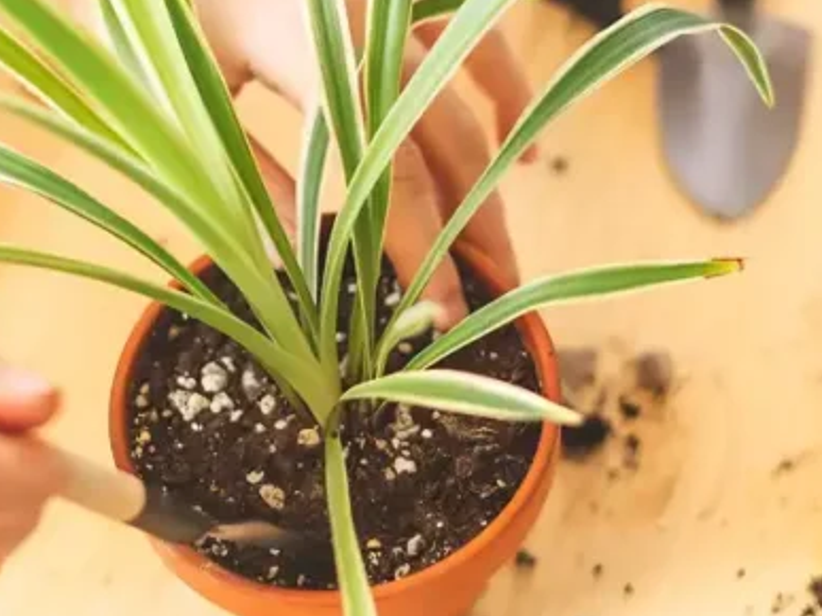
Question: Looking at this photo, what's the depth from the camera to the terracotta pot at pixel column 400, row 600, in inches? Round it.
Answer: approx. 29 inches

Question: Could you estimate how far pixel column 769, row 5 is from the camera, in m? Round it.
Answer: approx. 0.93 metres

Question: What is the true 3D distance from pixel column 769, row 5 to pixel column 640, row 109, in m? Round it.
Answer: approx. 0.06 metres

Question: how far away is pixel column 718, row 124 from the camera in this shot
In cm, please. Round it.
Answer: approx. 90 centimetres

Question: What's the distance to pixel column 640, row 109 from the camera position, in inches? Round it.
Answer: approx. 36 inches

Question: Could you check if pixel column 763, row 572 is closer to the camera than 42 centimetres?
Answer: no

